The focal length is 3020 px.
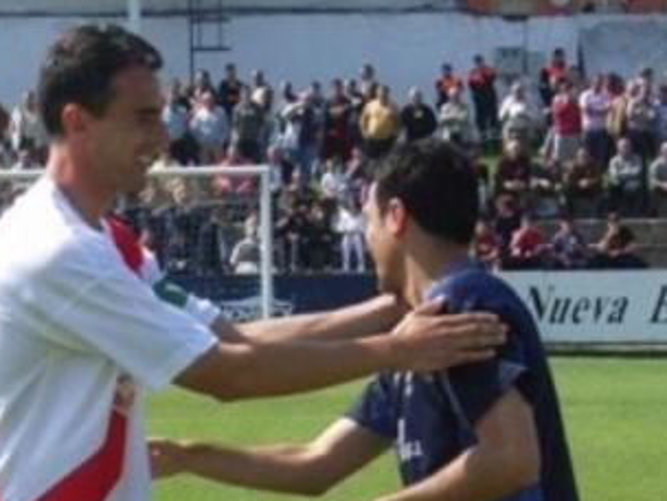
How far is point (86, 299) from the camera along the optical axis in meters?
6.71

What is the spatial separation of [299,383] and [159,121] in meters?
0.68

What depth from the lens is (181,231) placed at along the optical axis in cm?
3764

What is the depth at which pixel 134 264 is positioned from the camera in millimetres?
7036

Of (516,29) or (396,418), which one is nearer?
(396,418)

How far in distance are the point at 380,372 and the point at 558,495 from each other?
548 millimetres

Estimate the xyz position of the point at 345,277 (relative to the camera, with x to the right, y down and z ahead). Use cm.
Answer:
(15, 34, 3782)

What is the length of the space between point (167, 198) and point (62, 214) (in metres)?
30.7

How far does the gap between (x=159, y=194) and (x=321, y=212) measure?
3218 mm

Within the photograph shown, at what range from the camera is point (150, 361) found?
6.74 meters

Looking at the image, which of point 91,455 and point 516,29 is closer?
point 91,455

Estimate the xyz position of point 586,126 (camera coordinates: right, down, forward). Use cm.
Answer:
(394, -193, 4718)

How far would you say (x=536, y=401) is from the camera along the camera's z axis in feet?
22.4

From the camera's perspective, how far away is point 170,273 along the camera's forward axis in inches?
1451

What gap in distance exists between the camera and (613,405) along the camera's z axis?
93.0ft

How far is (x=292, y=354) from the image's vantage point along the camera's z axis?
22.3ft

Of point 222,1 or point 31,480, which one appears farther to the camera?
point 222,1

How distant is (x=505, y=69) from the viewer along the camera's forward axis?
6115cm

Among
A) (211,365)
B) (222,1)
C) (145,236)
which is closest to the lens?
(211,365)

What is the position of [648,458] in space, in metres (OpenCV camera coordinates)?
(2.36, 1.56, 22.83)

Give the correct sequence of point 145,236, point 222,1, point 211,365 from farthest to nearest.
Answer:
point 222,1
point 145,236
point 211,365

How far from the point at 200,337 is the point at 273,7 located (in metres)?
55.0

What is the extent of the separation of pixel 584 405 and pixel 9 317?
2171 cm
